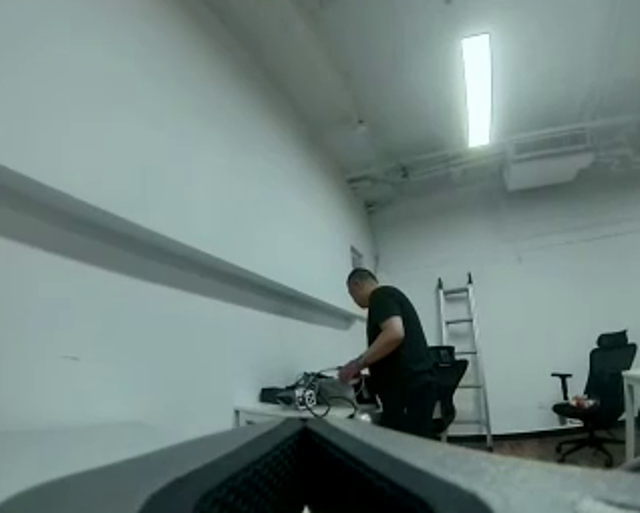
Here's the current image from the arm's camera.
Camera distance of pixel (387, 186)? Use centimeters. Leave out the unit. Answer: 343.1
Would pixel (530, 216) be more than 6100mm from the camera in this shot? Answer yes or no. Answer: no
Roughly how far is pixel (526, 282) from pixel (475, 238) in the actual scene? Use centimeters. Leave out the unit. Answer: 71.7
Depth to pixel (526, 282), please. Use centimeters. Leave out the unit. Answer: 287.0
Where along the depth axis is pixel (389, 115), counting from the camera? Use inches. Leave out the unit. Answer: 106.0
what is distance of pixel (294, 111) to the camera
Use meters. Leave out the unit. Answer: 2.404
